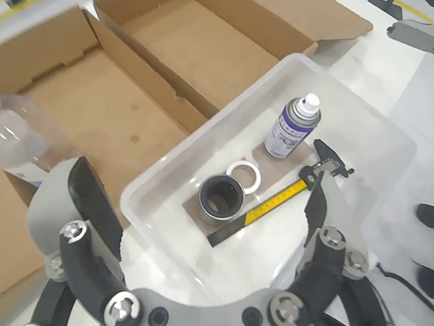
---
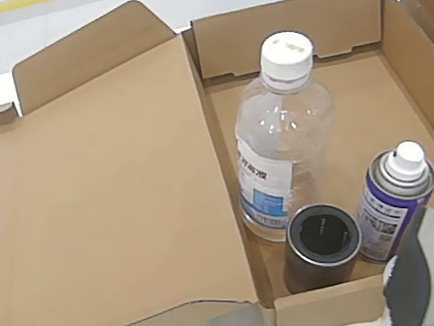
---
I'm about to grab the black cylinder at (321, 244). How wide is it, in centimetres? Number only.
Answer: 4.8
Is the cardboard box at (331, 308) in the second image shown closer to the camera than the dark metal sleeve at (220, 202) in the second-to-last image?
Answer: no
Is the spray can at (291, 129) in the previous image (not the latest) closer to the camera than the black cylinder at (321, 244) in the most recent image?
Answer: yes
